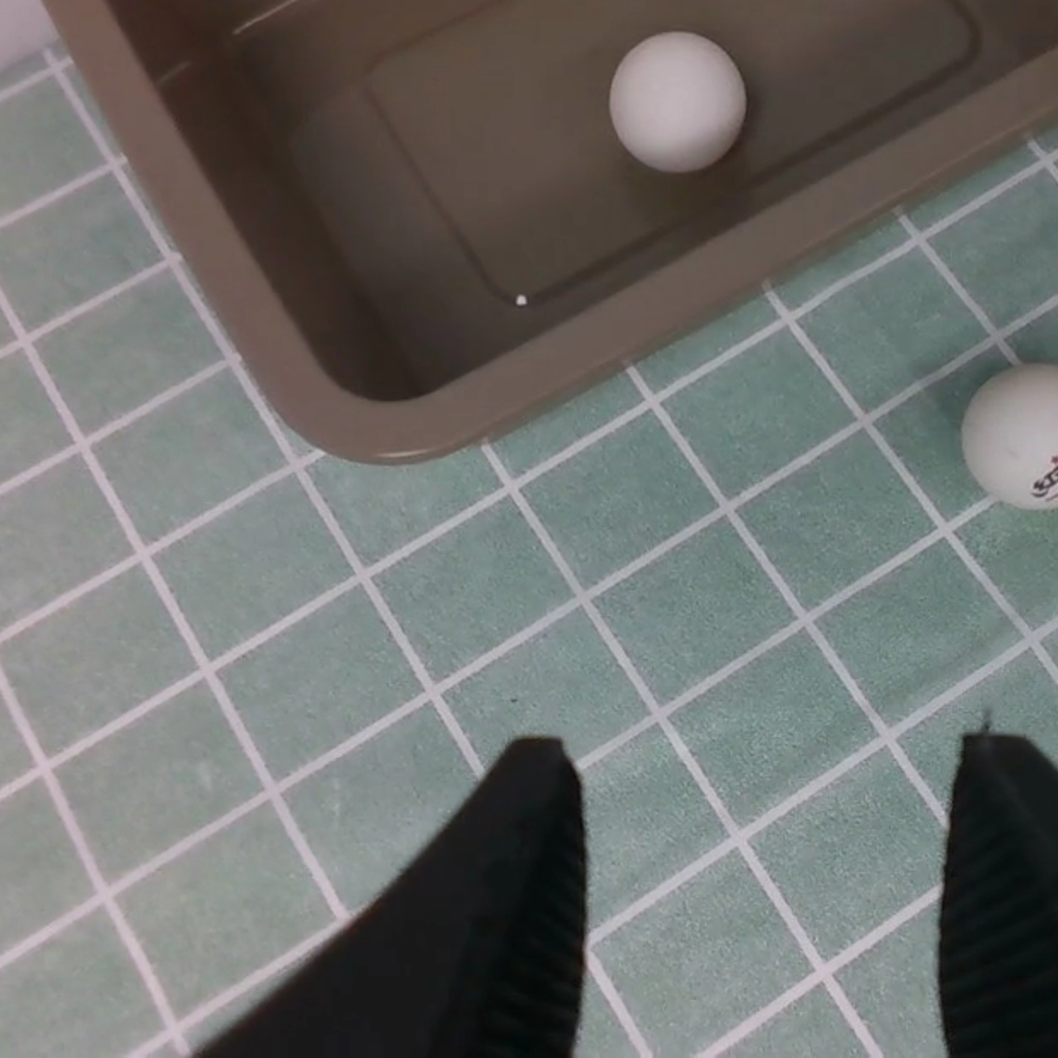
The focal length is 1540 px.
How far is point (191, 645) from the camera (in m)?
0.43
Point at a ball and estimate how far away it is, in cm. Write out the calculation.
Pixel: (1038, 415)
Edges: (1037, 366), (1037, 509)
Span in pixels = 509 - 366 = 143 px
True span ≈ 3.9 cm
Distance from the camera = focal length · true span / span in pixels = 1540 · 3.9 / 143 = 42.0 cm
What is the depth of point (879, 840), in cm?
40.4
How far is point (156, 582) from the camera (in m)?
0.43
